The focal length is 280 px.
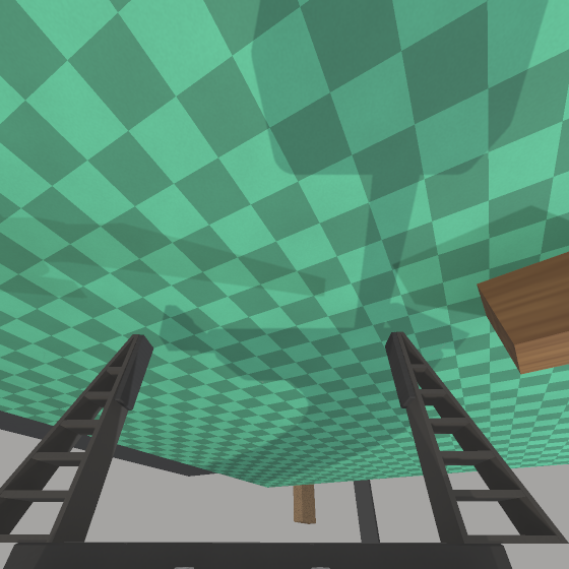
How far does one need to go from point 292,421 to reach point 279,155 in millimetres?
261

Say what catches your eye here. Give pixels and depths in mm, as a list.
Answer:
- block (531, 313): 116 mm

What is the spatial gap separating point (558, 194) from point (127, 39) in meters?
0.144

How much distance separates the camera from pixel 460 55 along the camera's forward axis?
0.241 feet

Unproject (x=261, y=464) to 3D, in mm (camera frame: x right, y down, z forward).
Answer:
(-35, 272, 430)

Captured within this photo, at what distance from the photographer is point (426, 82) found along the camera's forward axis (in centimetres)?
7.8

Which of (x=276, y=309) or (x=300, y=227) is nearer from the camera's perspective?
(x=300, y=227)

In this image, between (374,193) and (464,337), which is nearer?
(374,193)

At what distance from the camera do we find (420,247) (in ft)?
0.394

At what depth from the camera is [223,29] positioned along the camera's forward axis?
0.231 ft

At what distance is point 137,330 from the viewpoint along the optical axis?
16.8cm

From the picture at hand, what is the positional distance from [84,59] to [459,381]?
10.49 inches

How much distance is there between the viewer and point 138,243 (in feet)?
0.392

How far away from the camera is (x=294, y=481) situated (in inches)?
20.83

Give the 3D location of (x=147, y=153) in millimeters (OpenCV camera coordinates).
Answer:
(-44, -42, 92)

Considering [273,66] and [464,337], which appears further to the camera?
[464,337]

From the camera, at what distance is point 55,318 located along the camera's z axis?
6.27 inches

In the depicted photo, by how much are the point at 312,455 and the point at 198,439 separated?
0.157 m
